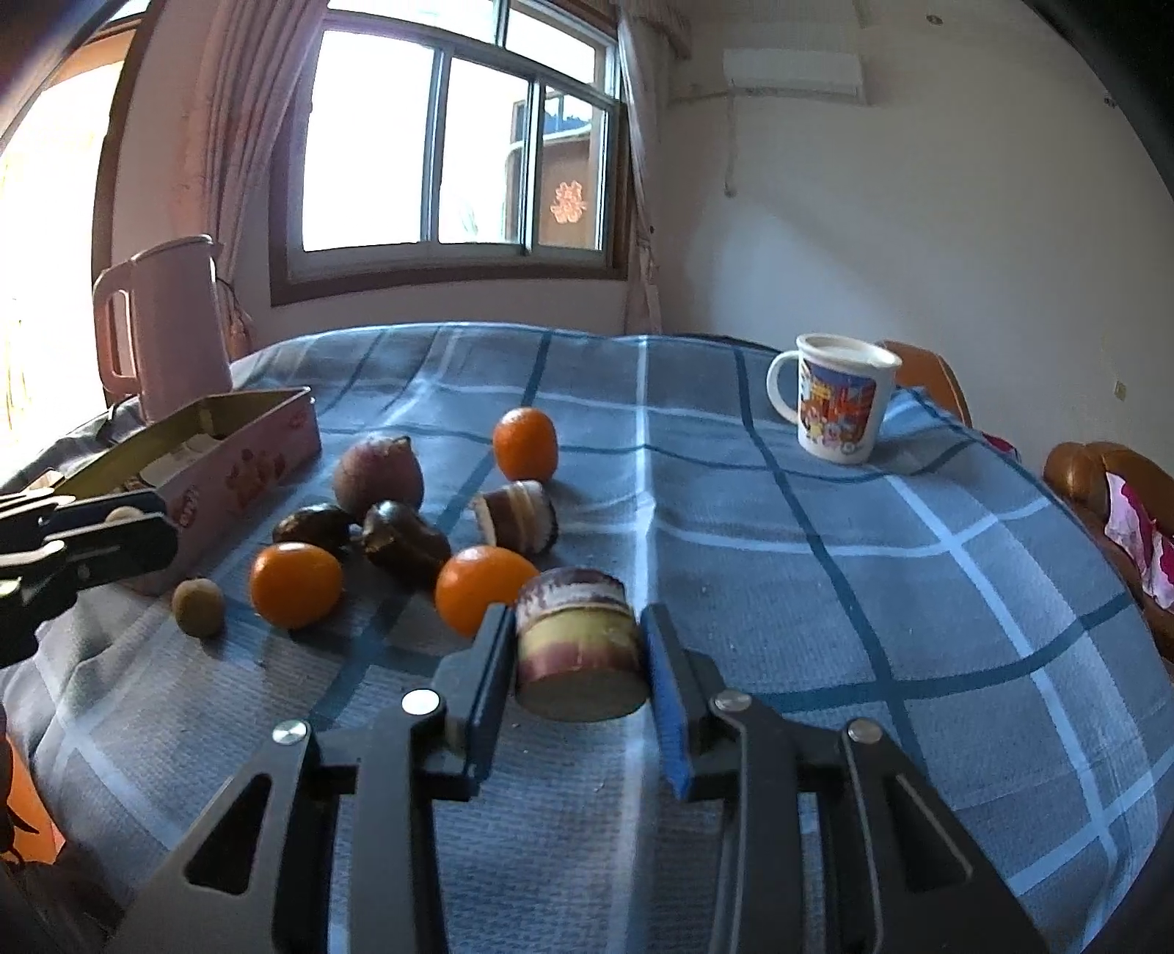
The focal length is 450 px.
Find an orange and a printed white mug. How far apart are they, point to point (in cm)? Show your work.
Orange: at (478, 577), depth ≈ 15.3 cm
Printed white mug: at (845, 376), depth ≈ 29.7 cm
Difference in the image plane ≈ 27.8 cm
Depth difference = 29.7 - 15.3 = 14.4 cm
Distance = sqrt(difference in the image plane^2 + depth difference^2) = sqrt(27.8^2 + 14.4^2) = 31.3 cm
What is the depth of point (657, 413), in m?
0.399
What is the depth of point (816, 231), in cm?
179.8
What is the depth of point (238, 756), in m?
0.099
